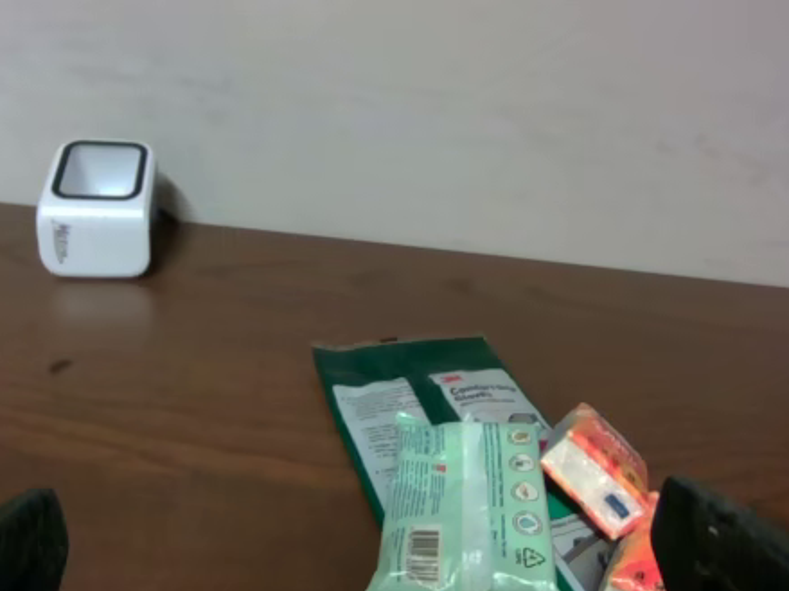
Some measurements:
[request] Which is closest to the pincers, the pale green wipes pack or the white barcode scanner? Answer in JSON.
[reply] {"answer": "pale green wipes pack"}
